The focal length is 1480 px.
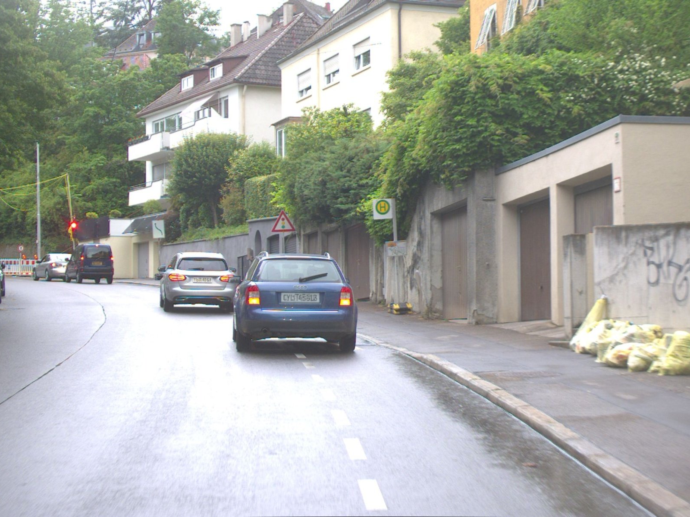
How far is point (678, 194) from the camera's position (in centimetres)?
2117

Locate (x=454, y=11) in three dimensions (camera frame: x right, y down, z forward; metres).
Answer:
(4.46, -10.01, 60.25)

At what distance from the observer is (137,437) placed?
11375mm

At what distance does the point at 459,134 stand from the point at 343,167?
11.1 m

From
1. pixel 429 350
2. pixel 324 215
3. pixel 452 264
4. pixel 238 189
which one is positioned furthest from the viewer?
pixel 238 189

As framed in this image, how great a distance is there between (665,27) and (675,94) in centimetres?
129

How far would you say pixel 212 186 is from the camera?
69.2 metres

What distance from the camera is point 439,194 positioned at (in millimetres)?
32369

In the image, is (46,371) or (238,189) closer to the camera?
(46,371)

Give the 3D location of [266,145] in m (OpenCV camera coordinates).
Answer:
(-3.49, -5.02, 66.09)

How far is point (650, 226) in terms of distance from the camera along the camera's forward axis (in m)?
17.7

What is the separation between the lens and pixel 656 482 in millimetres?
8785

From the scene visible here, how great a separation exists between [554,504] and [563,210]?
16.3 metres

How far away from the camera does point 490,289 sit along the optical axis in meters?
27.8

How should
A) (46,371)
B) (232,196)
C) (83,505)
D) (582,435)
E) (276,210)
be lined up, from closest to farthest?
(83,505), (582,435), (46,371), (276,210), (232,196)

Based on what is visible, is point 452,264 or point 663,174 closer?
point 663,174

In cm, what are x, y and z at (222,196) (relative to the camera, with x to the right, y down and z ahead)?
(-576, -291, 6976)

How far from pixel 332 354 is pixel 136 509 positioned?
12.2 meters

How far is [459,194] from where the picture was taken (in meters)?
30.3

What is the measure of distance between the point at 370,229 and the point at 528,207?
1391cm

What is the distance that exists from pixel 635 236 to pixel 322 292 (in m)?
4.49

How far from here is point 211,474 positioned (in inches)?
382

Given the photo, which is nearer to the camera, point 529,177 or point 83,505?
point 83,505
